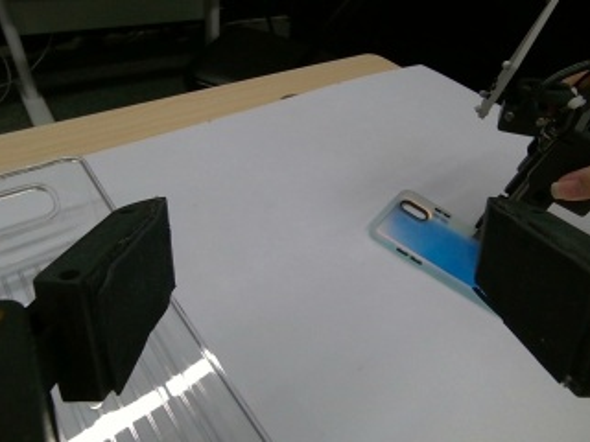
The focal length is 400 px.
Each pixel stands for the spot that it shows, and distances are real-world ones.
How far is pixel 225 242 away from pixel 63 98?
159.9 cm

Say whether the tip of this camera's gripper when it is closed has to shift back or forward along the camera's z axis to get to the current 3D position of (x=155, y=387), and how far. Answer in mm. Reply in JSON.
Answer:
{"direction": "forward", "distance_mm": 123}

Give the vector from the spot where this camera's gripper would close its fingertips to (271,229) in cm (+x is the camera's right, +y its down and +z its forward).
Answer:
(-3.1, 0.5, 22.9)

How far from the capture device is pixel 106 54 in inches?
73.40

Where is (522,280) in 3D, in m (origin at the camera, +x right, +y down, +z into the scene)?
(0.048, 0.013, 0.084)

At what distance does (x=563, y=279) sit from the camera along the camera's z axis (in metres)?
0.072

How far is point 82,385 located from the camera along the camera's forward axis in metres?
0.071

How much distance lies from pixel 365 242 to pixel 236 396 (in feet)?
0.548

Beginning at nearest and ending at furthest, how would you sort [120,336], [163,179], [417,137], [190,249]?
[120,336] < [190,249] < [163,179] < [417,137]

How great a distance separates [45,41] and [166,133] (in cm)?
169.7

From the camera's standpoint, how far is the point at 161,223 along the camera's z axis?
94 millimetres

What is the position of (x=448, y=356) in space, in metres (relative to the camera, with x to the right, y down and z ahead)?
(0.108, 0.095, 0.278)

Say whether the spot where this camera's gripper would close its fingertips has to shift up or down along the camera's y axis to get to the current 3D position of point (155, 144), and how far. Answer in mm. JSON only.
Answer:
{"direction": "up", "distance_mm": 78}

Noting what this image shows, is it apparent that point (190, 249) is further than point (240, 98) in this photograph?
No

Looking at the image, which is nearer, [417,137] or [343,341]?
[343,341]

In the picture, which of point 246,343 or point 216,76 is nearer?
point 246,343

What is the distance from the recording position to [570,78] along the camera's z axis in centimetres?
29.1

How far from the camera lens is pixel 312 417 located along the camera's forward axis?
0.236 metres

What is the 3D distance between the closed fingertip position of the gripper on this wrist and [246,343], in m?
0.176

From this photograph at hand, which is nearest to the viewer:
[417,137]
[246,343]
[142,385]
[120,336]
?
[120,336]

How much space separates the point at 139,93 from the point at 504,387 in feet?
5.724

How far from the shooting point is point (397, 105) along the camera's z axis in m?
0.530

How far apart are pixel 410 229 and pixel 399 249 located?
0.032m

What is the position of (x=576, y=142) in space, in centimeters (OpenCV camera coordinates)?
(18.9, -5.3, 26.4)

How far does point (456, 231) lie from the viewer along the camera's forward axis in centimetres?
37.1

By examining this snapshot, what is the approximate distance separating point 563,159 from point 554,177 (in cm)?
1.5

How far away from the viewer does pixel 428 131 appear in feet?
1.617
